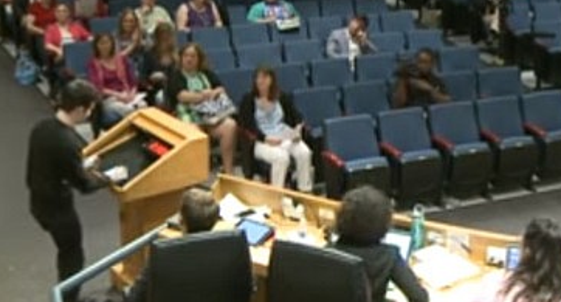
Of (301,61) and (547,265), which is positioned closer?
(547,265)

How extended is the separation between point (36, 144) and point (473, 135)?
3724mm

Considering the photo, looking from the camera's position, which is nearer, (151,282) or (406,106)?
(151,282)

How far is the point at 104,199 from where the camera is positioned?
7.14m

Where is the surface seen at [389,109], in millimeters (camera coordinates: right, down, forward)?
(893, -342, 7757)

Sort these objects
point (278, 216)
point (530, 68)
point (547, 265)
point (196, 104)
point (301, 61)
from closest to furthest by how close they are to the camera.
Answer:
point (547, 265)
point (278, 216)
point (196, 104)
point (301, 61)
point (530, 68)

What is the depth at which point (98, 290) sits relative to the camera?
5739 millimetres

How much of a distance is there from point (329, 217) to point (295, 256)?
1381 millimetres

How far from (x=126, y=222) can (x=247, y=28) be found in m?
4.55

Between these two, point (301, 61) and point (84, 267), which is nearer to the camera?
point (84, 267)

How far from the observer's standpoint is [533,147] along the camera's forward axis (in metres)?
7.27

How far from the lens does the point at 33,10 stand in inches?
383

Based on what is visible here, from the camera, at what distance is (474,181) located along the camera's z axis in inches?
282

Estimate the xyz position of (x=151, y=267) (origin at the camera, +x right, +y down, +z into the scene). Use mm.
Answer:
(-510, 458, 3810)

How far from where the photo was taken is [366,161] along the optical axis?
22.3ft

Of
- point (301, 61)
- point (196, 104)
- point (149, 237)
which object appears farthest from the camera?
point (301, 61)

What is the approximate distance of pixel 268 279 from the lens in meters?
3.77

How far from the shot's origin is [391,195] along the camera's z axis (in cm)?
697

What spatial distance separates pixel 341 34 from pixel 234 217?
410cm

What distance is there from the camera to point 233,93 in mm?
7979

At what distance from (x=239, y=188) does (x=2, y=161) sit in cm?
321

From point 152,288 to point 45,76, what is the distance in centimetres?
604

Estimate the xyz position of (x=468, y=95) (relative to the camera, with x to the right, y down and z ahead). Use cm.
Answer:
(160, -47, 803)
